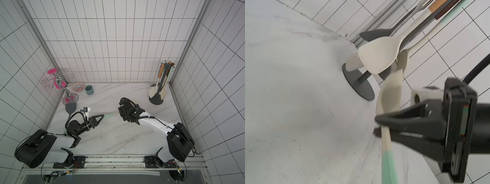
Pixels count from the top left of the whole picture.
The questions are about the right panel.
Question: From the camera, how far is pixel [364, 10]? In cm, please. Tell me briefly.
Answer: Along the camera's viewing axis, pixel [364, 10] is 79.6 cm out.

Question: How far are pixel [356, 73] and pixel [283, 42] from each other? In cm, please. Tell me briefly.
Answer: Going straight from pixel [356, 73] to pixel [283, 42] covers 26.4 cm.

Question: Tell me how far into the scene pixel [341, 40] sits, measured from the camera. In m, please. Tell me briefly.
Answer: Pixel [341, 40] is at a depth of 0.766 m.

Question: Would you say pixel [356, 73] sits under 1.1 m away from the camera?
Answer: Yes.

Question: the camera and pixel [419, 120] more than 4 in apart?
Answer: Yes.

